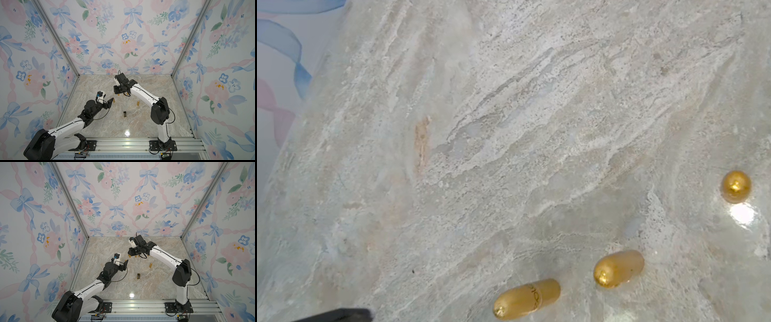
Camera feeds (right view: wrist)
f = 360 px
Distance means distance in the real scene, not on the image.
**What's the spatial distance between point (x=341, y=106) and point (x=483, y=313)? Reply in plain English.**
Somewhere around 11.3 inches.

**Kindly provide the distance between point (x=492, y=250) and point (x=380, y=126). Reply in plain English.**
7.5 inches

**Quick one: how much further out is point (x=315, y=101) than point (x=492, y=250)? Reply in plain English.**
Around 6.7 inches deeper.

